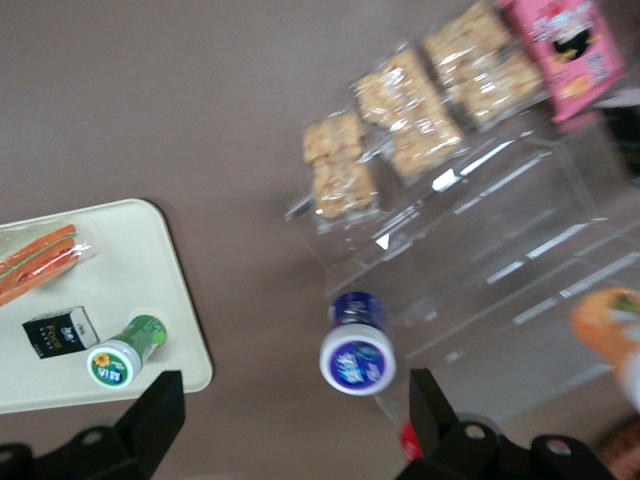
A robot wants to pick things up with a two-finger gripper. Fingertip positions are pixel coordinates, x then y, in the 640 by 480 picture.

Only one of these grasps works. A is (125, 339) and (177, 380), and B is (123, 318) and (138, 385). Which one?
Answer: B

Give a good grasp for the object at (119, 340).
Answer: [[101, 330], [150, 374]]

